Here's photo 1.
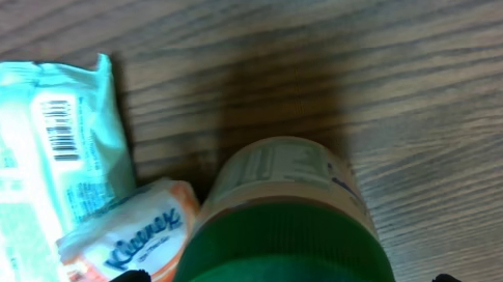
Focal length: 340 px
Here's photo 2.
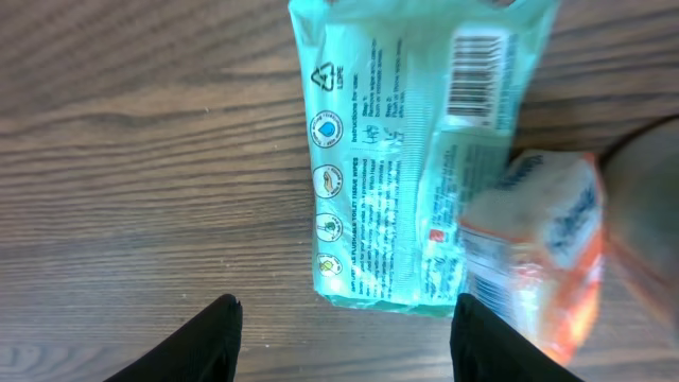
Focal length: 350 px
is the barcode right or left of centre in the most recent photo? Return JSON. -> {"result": "right"}
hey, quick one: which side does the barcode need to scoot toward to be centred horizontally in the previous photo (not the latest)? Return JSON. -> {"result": "right"}
